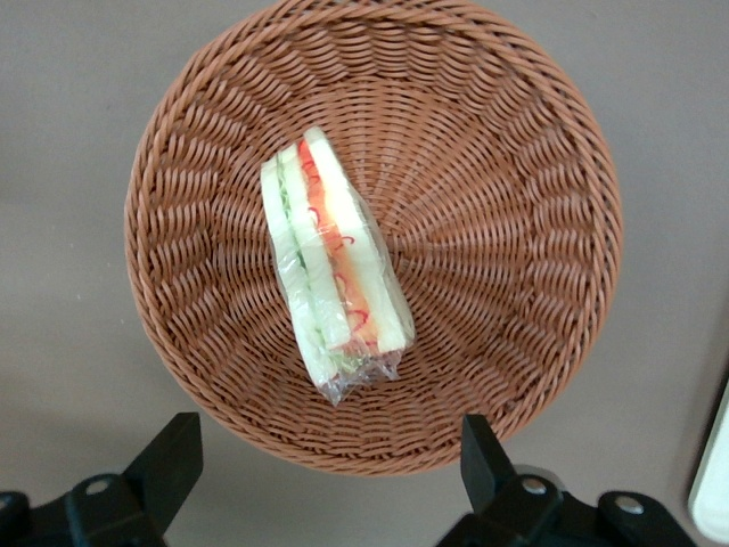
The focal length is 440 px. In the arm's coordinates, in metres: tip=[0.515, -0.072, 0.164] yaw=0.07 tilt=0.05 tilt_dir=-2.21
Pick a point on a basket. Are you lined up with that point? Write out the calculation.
Basket: at (535, 205)
Going straight down, the gripper lands at: (342, 383)
Gap right in the image ≈ 0.119 m
Gap up in the image ≈ 0.073 m
Image right, in the arm's axes = (cos(yaw), sin(yaw)) = (cos(0.07), sin(0.07)) = (0.998, 0.070)
Image up, in the arm's axes = (-sin(yaw), cos(yaw)) = (-0.070, 0.998)
Move = gap right * image right + gap up * image up = 0.119 * (0.998, 0.070) + 0.073 * (-0.070, 0.998) = (0.114, 0.081) m
Target = tip + move = (0.515, -0.072) + (0.114, 0.081) = (0.629, 0.009) m
Length of the move = sqrt(0.114^2 + 0.081^2) = 0.140 m
Lined up (within 0.02 m)? 0.140 >= 0.02, so no
